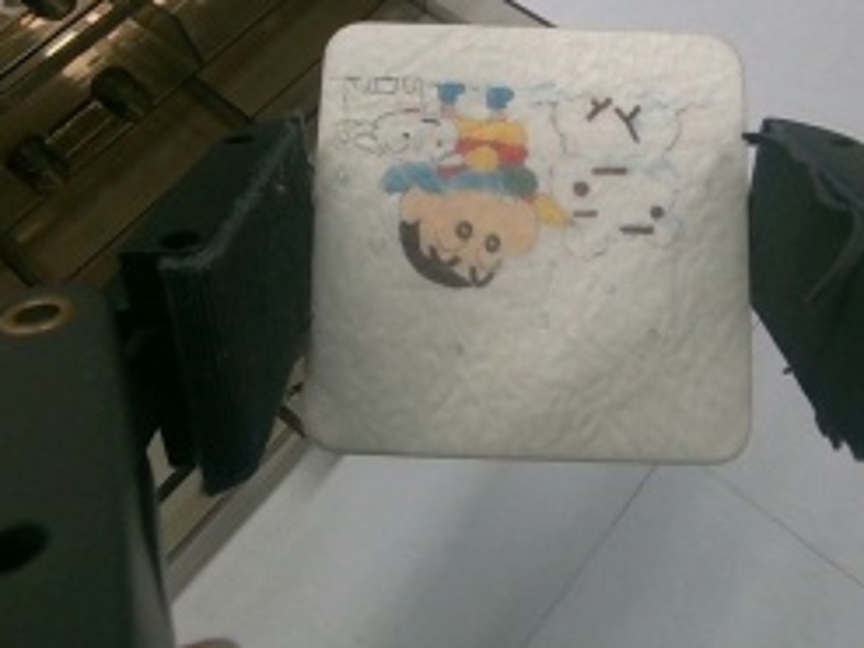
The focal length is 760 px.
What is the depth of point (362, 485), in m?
0.18
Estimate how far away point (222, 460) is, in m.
0.08
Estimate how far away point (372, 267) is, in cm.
10.8
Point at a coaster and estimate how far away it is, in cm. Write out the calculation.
Location: (533, 324)
Opposite edges: (526, 458), (540, 31)
Size in pixels = √((540 − 526)² + (458 − 31)²) = 427 px
True size ≈ 6.2 cm
Depth = focal length × true size ÷ size in pixels = 760 × 6.2 ÷ 427 = 11.0 cm
